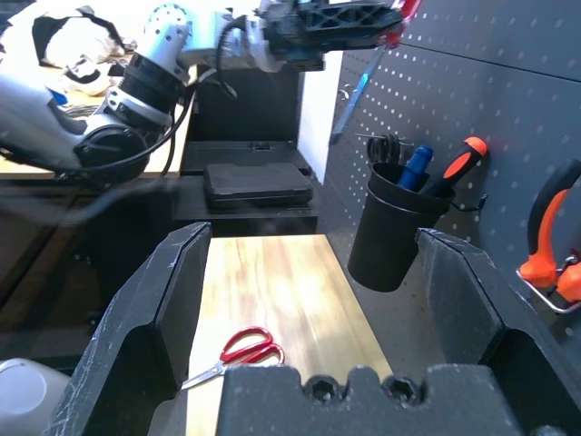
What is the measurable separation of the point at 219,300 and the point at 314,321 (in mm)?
166

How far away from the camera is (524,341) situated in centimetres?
7.6

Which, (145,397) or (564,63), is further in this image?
(564,63)

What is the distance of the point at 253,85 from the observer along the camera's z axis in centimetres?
152.6

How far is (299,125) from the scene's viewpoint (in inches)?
62.45

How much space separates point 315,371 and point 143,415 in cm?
47.7

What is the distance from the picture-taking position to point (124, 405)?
71 millimetres

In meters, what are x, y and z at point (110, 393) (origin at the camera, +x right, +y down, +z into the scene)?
(-0.032, 0.033, 0.066)

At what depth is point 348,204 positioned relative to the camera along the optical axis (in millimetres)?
686

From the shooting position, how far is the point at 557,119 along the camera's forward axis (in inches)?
10.46

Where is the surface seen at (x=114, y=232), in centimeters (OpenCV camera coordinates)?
(-44.3, 3.4, 93.4)

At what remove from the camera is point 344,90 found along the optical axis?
2.210 feet

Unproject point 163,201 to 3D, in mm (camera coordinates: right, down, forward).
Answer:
(-276, -41, 824)

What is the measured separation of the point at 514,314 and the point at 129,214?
93.2 cm

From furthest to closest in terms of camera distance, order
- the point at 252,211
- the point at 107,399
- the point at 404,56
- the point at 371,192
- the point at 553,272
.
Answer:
the point at 252,211
the point at 404,56
the point at 371,192
the point at 553,272
the point at 107,399

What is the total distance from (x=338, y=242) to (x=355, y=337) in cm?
22.3

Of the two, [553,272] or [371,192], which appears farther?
[371,192]

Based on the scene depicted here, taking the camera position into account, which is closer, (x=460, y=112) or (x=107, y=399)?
(x=107, y=399)

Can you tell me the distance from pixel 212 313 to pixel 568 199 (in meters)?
0.493

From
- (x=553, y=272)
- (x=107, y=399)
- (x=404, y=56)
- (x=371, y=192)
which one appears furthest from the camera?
(x=404, y=56)

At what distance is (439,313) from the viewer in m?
0.107

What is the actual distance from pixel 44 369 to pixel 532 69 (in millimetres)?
590

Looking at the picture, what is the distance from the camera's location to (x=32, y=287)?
133.1cm
